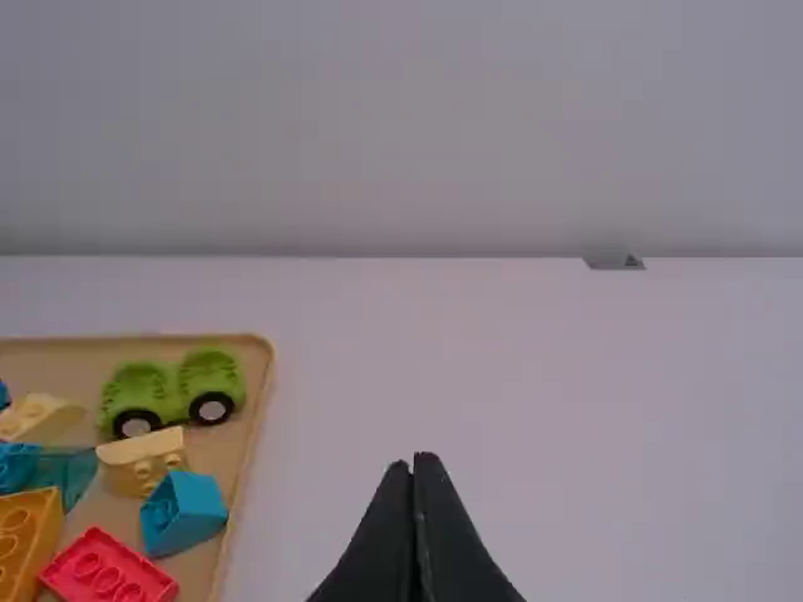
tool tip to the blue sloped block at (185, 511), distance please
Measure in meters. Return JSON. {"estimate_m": 0.216}
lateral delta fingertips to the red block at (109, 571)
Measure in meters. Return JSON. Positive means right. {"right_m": -0.153}
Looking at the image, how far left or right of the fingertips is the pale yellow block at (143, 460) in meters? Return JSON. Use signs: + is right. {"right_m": -0.157}
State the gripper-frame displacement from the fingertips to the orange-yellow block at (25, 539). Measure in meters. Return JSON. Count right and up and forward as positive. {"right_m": -0.201, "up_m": -0.147, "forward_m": 0.103}
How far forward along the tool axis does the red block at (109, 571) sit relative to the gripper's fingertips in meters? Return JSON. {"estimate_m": 0.091}
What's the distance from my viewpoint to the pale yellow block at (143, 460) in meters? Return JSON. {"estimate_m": 0.282}
